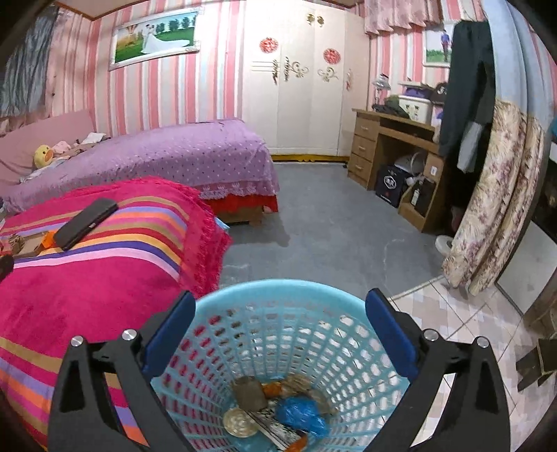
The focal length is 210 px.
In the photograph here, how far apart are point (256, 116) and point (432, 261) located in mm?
2102

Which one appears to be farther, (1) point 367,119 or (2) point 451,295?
(1) point 367,119

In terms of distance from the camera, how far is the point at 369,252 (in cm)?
109.3

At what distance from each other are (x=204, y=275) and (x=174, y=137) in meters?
1.175

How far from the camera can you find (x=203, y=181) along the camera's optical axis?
0.973 m

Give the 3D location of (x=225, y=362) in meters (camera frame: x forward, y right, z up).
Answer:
(0.247, -0.075, -0.185)

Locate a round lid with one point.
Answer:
(240, 421)

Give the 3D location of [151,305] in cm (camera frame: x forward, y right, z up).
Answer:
(20.6, -15.0, -9.0)

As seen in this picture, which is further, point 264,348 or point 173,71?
point 173,71

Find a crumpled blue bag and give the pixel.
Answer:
[301,416]

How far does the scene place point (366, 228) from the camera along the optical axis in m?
1.291

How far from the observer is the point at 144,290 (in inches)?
8.34

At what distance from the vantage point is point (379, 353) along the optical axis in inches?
7.24

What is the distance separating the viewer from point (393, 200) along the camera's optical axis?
1594 mm

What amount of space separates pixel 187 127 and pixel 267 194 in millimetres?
1258

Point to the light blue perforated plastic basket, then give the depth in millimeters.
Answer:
(279,290), 233 millimeters

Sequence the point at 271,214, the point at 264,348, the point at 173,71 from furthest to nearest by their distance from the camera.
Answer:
the point at 173,71
the point at 271,214
the point at 264,348

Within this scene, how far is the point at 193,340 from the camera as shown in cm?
19.1

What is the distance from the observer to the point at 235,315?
228 millimetres

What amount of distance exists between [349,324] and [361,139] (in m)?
1.987
